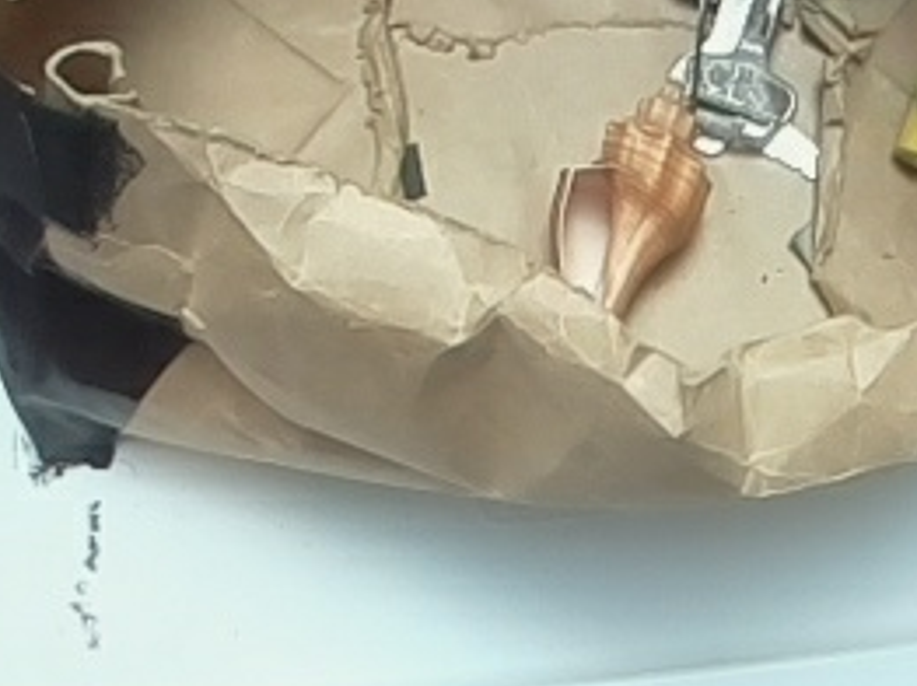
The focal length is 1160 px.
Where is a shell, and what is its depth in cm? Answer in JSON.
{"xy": [631, 215], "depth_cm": 27.1}
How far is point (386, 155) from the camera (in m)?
0.28
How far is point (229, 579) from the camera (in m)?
0.29
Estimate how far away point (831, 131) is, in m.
0.28
